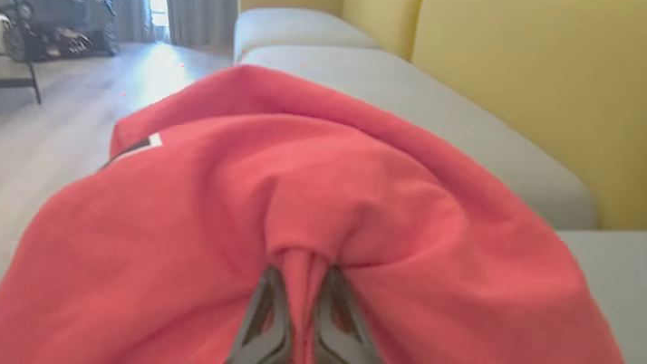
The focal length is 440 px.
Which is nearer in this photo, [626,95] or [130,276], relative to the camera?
[130,276]

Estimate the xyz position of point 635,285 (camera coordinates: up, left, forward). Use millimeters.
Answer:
(-93, -281, 398)

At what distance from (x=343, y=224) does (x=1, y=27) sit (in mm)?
3485

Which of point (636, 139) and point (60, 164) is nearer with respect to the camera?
point (636, 139)

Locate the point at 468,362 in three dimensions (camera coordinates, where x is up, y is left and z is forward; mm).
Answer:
(-39, -31, 92)

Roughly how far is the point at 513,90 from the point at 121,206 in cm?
104.1

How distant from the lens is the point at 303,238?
0.313ft

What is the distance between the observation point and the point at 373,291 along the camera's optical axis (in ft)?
0.320

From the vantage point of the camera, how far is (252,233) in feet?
0.341

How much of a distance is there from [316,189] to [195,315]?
0.040m

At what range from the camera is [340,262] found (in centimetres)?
10.1

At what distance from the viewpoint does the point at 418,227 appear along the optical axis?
107mm

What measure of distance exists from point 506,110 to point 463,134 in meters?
0.272

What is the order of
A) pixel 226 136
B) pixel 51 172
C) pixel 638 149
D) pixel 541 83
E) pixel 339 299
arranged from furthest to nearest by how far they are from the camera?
pixel 51 172 > pixel 541 83 > pixel 638 149 > pixel 226 136 > pixel 339 299

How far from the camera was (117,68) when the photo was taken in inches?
107.29

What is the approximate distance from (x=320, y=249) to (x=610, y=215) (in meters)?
0.786

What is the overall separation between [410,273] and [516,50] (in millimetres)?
1048

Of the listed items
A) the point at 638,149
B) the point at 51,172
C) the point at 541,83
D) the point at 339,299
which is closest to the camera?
the point at 339,299

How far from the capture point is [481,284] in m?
0.100

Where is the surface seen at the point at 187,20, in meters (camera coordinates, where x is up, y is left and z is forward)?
(1.249, 1.062, 3.550)

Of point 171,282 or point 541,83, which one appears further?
point 541,83

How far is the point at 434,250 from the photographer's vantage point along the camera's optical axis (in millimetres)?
101

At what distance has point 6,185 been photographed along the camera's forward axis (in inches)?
50.43
